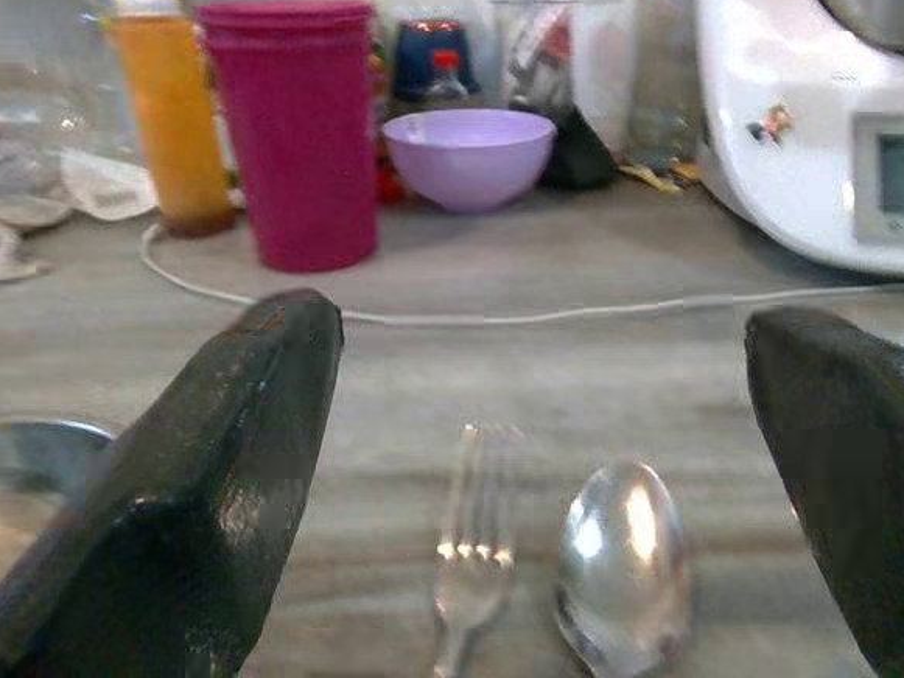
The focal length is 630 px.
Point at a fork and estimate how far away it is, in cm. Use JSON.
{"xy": [472, 537], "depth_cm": 21.7}
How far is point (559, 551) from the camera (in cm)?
21.3
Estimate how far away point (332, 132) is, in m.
0.383
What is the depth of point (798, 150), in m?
0.397
